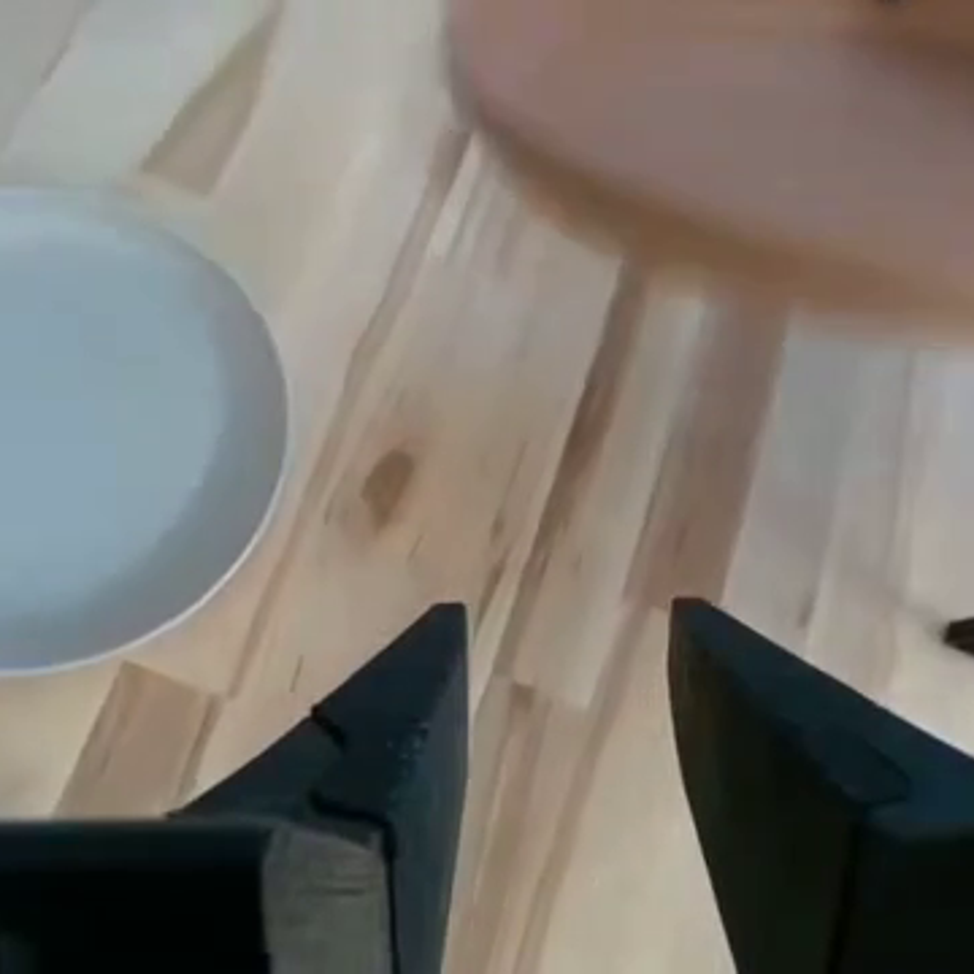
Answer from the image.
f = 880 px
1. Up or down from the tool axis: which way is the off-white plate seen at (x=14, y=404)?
down
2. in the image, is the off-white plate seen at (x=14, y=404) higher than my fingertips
yes
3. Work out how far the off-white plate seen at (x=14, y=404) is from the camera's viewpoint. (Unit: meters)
0.336
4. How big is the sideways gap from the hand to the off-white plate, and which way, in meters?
left 0.194
